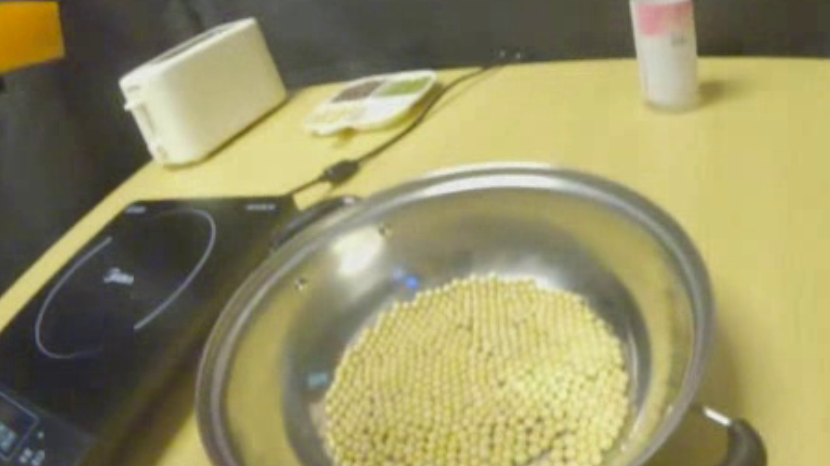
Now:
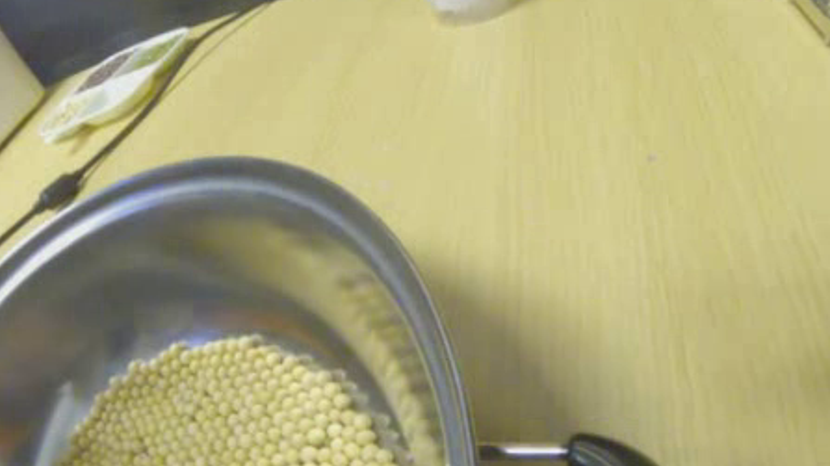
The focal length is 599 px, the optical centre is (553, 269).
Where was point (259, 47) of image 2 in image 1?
[501, 100]
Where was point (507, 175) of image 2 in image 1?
[695, 215]
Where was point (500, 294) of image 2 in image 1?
hidden
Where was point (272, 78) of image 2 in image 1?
[517, 127]
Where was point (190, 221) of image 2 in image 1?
[535, 199]
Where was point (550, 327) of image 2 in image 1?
[716, 298]
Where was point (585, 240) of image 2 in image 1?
[741, 256]
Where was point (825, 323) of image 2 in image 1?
out of view
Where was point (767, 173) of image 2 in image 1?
out of view
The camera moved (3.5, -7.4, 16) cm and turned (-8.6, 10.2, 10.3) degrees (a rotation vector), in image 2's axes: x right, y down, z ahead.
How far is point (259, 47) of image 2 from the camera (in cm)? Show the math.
Same point in image 1: (501, 100)
Lens distortion: too large to triangulate
Depth ≈ 44.8 cm
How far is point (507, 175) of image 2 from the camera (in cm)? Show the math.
Same point in image 1: (695, 215)
Lens distortion: too large to triangulate
Depth ≈ 28.3 cm
